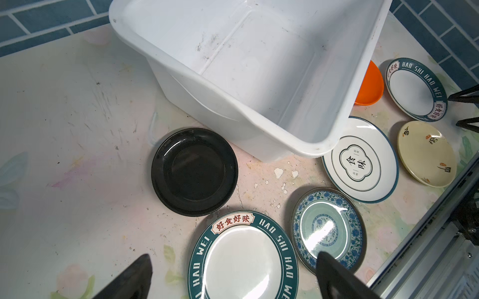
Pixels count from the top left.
Out of the white bin at (260, 66) and the black plate at (195, 163), which is farther from where the gripper's fingertips are?

The white bin

To back the gripper away from the lettered-rim plate at (255, 219) along the image's horizontal axis, should it move left or right?

Left

With respect to the picture, does the lettered-rim plate at (255, 219) head down or up to reach the black plate at (195, 163)?

Up

